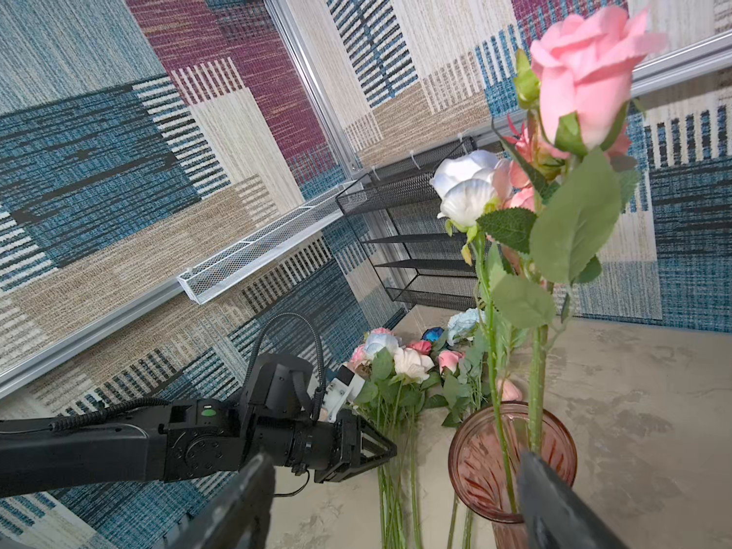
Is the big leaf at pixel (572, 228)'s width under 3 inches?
Yes
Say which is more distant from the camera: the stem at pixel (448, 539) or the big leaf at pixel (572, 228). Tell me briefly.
Probably the stem.
